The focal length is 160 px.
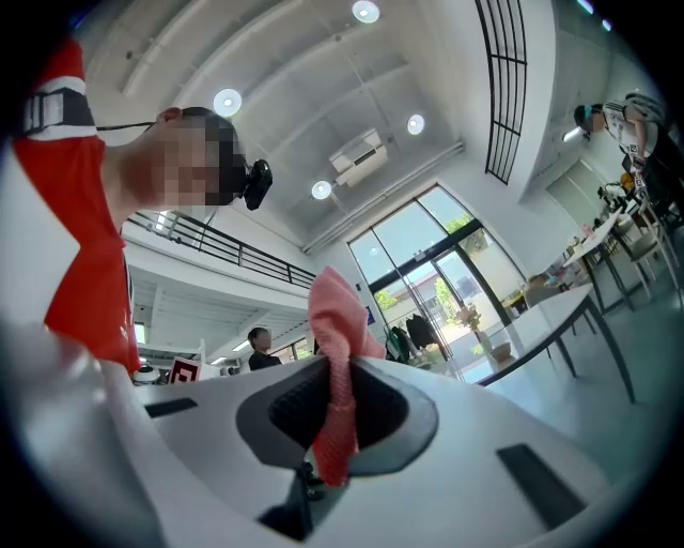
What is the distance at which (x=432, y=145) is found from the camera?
13.423 feet

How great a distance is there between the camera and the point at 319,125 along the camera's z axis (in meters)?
3.219

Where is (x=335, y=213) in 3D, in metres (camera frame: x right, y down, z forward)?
(-0.320, -2.111, 5.259)

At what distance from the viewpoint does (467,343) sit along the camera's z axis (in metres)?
2.929

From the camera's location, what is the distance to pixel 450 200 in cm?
394.2

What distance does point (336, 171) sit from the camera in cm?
435.0

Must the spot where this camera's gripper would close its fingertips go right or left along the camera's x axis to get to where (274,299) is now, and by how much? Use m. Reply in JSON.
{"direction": "left", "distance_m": 1.252}

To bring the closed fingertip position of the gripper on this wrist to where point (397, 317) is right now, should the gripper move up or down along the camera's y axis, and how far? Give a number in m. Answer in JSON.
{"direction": "down", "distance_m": 0.965}

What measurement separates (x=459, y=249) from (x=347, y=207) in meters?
3.457

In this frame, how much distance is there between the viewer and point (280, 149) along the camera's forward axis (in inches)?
133.04

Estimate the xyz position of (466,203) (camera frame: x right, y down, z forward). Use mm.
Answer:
(3139, -1854, 3382)

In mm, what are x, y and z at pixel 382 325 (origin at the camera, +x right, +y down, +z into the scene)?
(900, 1199, 3729)

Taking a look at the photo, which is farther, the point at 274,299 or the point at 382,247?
the point at 382,247

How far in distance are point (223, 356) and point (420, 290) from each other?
6.131 metres

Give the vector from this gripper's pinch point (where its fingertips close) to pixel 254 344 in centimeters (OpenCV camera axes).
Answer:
(-79.6, 55.8, 117.4)

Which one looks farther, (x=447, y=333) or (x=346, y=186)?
(x=346, y=186)

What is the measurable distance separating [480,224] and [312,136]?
15.906ft

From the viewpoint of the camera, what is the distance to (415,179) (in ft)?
13.601

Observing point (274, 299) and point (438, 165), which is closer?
point (274, 299)

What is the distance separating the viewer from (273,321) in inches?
148.85

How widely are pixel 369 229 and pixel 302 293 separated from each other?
9.446ft

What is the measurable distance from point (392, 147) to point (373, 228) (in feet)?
8.767

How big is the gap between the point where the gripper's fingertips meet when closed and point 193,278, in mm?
2529

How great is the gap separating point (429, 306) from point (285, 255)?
386.3 centimetres

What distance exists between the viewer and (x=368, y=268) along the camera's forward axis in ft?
14.952
